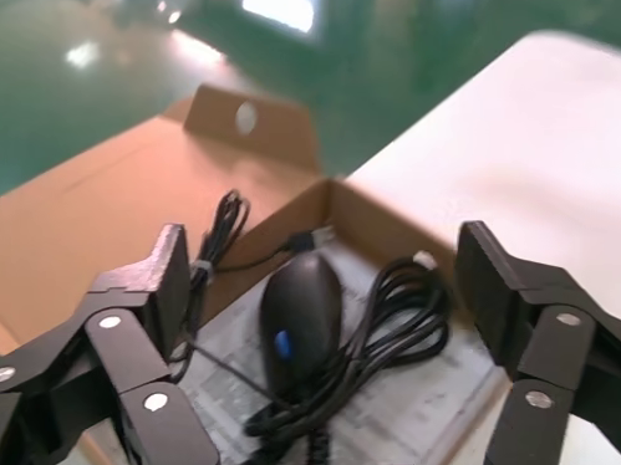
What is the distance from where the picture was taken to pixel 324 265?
1.105 ft

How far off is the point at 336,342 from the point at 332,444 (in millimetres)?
65

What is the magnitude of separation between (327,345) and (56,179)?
10.93 inches

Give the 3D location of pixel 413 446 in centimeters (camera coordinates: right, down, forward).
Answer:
(5.9, 12.5, 32.0)

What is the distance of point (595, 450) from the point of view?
1.075ft

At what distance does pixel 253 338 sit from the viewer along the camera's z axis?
35.9 centimetres

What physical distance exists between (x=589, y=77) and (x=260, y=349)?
1.721 feet

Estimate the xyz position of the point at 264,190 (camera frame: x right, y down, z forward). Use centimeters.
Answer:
(-3.4, -3.1, 39.9)

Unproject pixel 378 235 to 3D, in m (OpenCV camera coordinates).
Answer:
(0.050, 0.002, 0.403)

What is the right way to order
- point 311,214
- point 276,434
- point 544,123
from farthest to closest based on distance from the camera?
point 544,123
point 311,214
point 276,434

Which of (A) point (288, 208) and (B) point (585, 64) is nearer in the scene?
(A) point (288, 208)

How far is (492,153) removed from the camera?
52.3 cm

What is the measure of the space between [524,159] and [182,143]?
0.318 metres

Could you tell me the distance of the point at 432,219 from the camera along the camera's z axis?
45.8 cm

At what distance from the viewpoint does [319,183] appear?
1.314ft

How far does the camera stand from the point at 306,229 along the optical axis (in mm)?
414

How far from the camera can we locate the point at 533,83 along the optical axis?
61.6 cm

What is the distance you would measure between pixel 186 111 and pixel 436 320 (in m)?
0.296

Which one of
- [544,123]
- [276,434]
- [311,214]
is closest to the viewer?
[276,434]

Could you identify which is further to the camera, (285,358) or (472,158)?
(472,158)

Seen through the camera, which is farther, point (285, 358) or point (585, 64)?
point (585, 64)

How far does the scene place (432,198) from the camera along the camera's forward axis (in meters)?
0.476

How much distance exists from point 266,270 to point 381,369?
0.107 m
